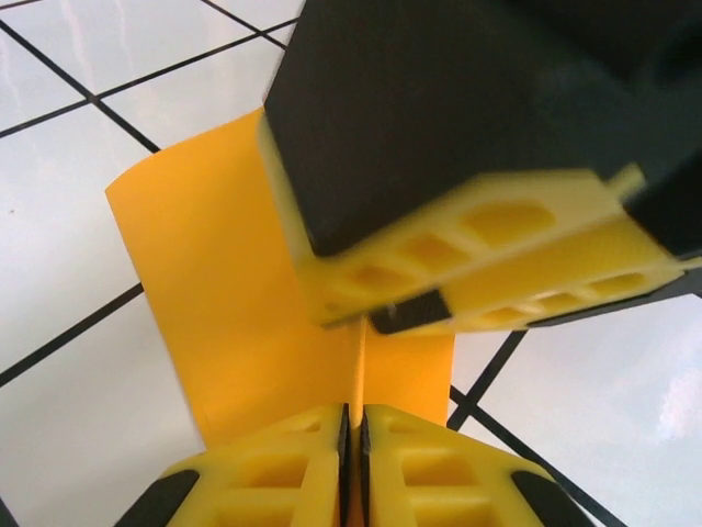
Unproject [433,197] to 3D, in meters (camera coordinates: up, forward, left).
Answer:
(0.007, 0.044, -0.009)

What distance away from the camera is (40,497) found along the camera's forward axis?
103 millimetres

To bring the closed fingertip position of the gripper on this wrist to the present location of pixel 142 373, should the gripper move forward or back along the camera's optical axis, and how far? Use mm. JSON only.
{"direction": "forward", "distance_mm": 29}

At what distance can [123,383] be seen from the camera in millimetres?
121

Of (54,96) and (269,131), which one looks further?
(54,96)

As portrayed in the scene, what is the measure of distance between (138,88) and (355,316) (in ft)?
0.59

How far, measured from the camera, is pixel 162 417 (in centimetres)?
11.7

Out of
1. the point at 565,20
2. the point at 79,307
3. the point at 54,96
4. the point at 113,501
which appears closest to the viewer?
the point at 565,20

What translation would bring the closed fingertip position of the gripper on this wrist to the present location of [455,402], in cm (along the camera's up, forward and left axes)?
(-0.6, 3.5, -3.0)

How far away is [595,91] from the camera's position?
0.04 meters

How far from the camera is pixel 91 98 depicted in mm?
193

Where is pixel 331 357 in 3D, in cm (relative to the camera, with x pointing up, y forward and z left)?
(-2.7, 13.1, 0.5)

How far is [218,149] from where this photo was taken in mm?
180

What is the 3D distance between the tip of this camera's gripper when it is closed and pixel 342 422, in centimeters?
1.4

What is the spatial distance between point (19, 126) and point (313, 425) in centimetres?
18.4

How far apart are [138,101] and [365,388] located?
16.4 centimetres

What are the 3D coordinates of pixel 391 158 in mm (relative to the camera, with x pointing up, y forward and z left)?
(11, 46, -4)

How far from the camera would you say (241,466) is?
6.8cm

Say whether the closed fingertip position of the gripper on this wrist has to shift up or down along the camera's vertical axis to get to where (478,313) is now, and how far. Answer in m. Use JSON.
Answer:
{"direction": "up", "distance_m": 0.024}

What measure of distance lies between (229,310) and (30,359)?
0.185ft

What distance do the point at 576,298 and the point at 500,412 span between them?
56 mm

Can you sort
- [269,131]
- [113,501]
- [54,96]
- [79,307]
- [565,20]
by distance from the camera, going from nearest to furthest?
[565,20], [269,131], [113,501], [79,307], [54,96]

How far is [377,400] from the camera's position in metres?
0.12

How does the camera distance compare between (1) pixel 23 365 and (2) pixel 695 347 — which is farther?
(2) pixel 695 347

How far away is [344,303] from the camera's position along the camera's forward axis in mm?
73

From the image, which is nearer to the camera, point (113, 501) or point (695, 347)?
point (113, 501)

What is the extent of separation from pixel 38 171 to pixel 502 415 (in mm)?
186
